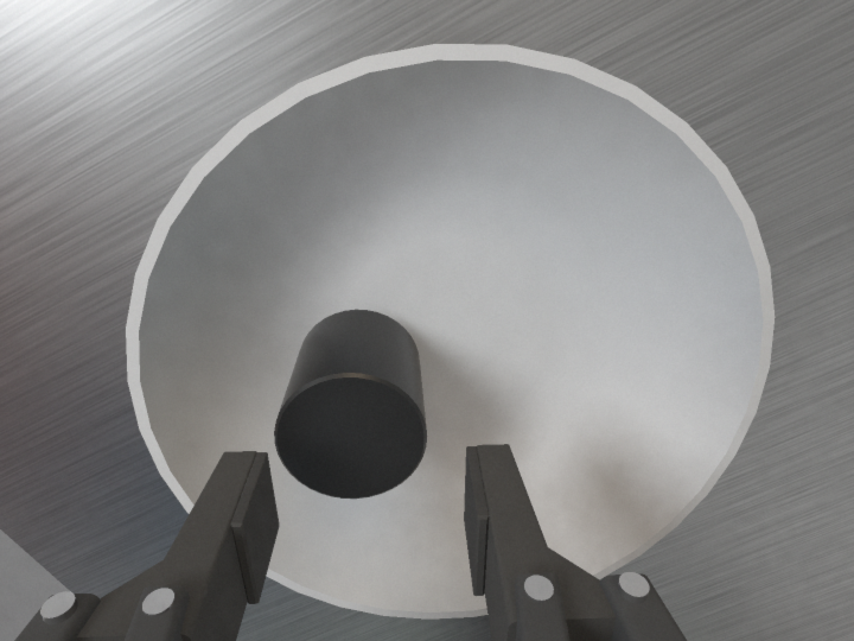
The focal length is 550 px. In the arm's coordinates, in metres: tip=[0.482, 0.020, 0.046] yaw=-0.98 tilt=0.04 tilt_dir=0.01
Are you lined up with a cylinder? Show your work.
Cylinder: at (354, 407)
Spot straight below the gripper: (372, 448)
Gap right in the picture ≈ -0.004 m
Gap up in the picture ≈ 0.012 m
Picture right, in the arm's axes = (cos(yaw), sin(yaw)) = (cos(-0.98), sin(-0.98)) = (0.557, -0.830)
Picture up, in the arm's axes = (-sin(yaw), cos(yaw)) = (0.830, 0.557)
Move = gap right × picture right + gap up × picture up = -0.004 × (0.557, -0.830) + 0.012 × (0.830, 0.557) = (0.008, 0.010) m
Target = tip + move = (0.482, 0.020) + (0.008, 0.010) = (0.490, 0.030) m
Length of the move = √(0.008² + 0.010²) = 0.013 m
Lined up (within 0.02 m)? 0.013 < 0.02, so yes
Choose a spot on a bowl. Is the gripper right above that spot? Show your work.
Bowl: at (504, 287)
Spot straight below the gripper: (372, 448)
Gap right in the picture ≈ 0.041 m
Gap up in the picture ≈ 0.027 m
Picture right, in the arm's axes = (cos(yaw), sin(yaw)) = (cos(-0.98), sin(-0.98)) = (0.557, -0.830)
Picture up, in the arm's axes = (-sin(yaw), cos(yaw)) = (0.830, 0.557)
Move = gap right × picture right + gap up × picture up = 0.041 × (0.557, -0.830) + 0.027 × (0.830, 0.557) = (0.045, -0.019) m
Target = tip + move = (0.482, 0.020) + (0.045, -0.019) = (0.527, 0.001) m
Length of the move = √(0.045² + (-0.019)²) = 0.049 m
Lined up (within 0.02 m)? 0.049 ≥ 0.02, so no
